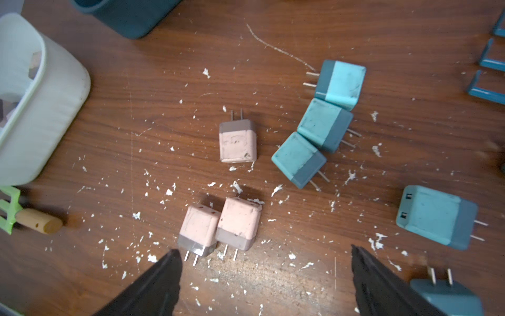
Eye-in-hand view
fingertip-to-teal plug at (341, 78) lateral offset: 86 mm right
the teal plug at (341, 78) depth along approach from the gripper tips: 142 mm
